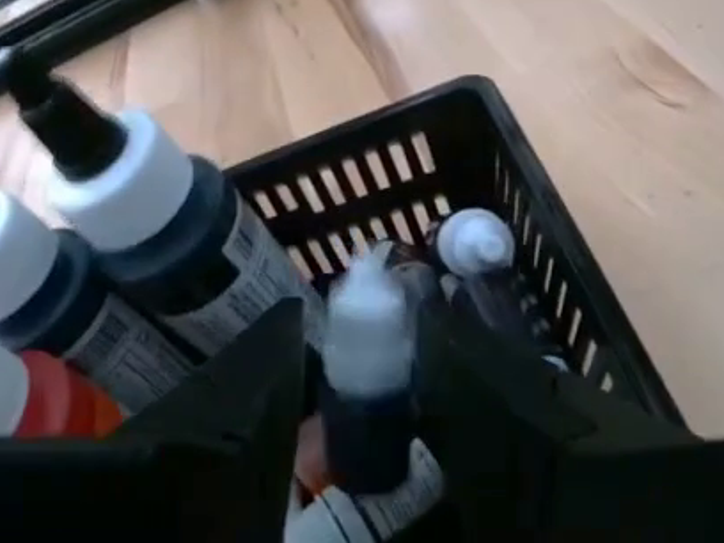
Input: The black cap at [59, 107] width? Tell me briefly.
Output: That'd be about 11 mm.
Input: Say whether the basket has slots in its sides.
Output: Yes, it does
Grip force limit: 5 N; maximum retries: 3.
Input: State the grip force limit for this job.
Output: 5 N
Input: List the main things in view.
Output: Bottles, a black basket, a wooden surface, dark gripper fingers
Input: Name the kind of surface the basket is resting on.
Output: A light wooden surface
